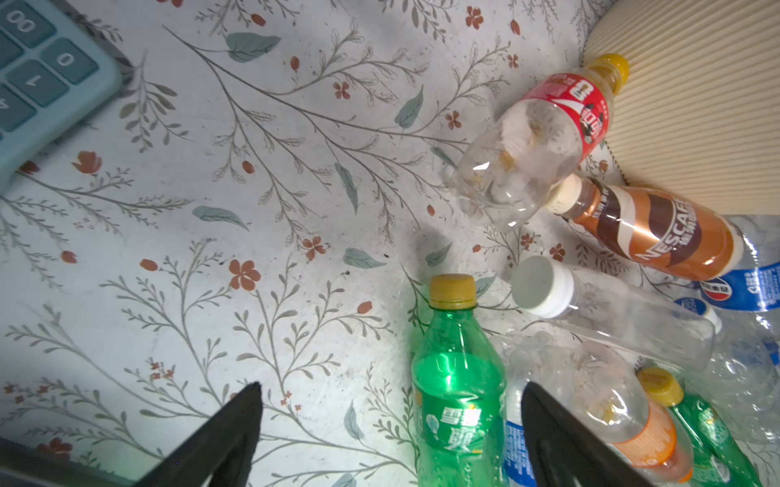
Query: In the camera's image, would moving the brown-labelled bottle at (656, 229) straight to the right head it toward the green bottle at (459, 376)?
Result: no
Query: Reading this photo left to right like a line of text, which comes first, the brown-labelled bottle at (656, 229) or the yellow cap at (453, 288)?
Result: the yellow cap
